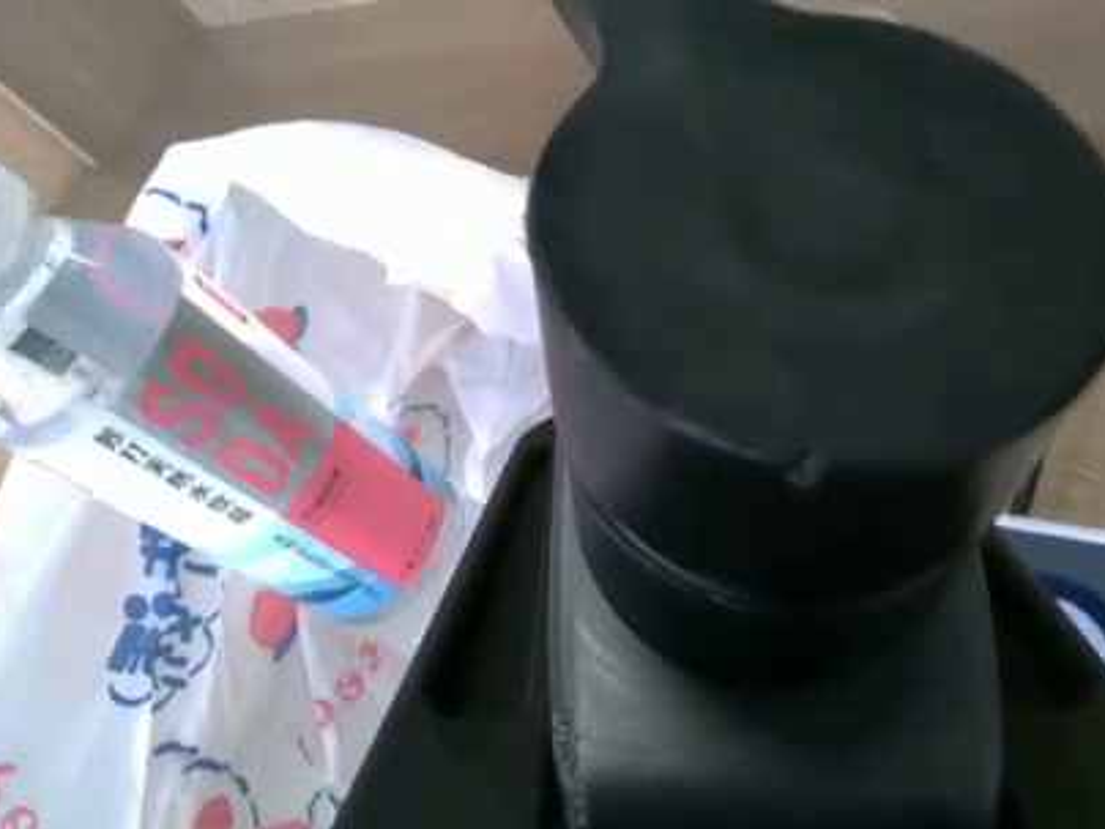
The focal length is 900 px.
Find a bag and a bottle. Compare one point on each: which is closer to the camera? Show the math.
Bag: at (58, 797), depth ≈ 28.7 cm
Bottle: at (121, 373), depth ≈ 18.5 cm
Compare the depths: 18.5 < 28.7
Answer: bottle
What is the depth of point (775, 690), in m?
0.07
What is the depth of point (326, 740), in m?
0.31
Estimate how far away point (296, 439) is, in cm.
22.0
